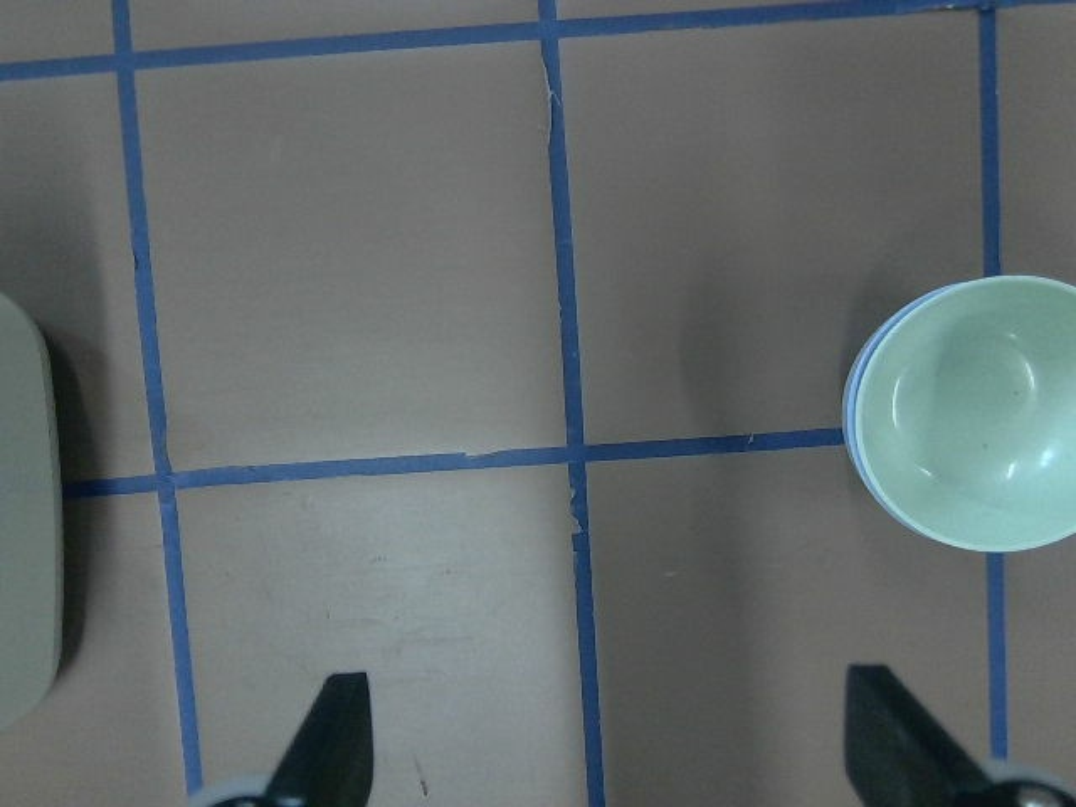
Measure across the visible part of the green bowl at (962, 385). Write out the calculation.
Real span ≈ 13.2 cm
Edge pixels: (959, 284), (959, 545)
Span in the image = 545 - 284 = 261 px
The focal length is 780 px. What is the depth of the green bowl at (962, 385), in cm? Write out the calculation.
Depth = focal length · real span / span in the image = 780 · 13.2 / 261 = 39.4 cm
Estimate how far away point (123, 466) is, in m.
0.457
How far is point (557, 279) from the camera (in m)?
0.446
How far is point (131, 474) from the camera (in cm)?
45.7
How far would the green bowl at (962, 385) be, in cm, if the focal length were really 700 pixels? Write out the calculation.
Depth = focal length · real span / span in the image = 700 · 13.2 / 261 = 35.4 cm
